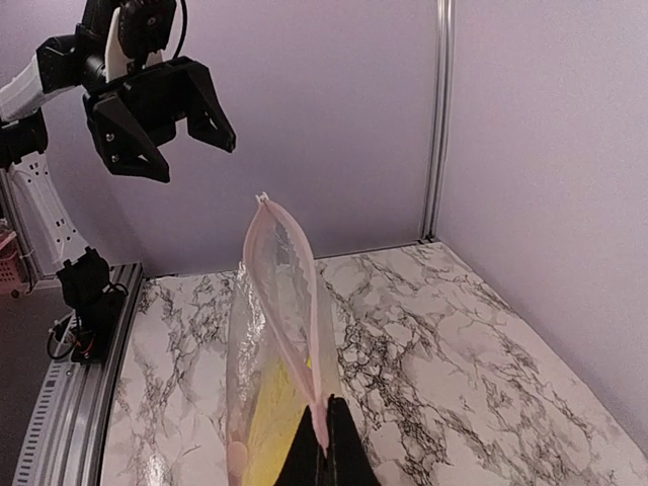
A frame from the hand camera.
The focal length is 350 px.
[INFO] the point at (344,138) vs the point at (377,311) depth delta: 140 mm
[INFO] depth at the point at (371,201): 834 mm
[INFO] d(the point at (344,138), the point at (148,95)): 560 mm
